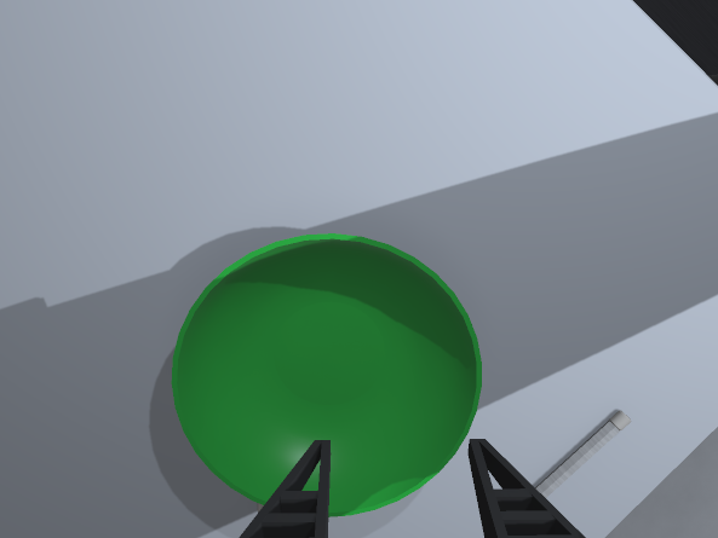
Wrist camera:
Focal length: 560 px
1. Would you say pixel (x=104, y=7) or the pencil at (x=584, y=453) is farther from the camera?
The pencil at (x=584, y=453) is further.
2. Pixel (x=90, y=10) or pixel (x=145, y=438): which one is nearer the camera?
pixel (x=90, y=10)
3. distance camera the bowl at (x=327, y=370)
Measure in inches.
14.2 in or so.
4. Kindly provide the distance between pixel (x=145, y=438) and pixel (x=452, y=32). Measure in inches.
Best guess: 12.5 in.
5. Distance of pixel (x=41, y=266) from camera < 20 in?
Yes
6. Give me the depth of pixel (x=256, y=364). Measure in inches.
Its depth is about 14.0 in.
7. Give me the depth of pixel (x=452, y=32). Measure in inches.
Looks like 12.4 in.
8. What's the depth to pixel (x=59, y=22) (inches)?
About 12.0 in.
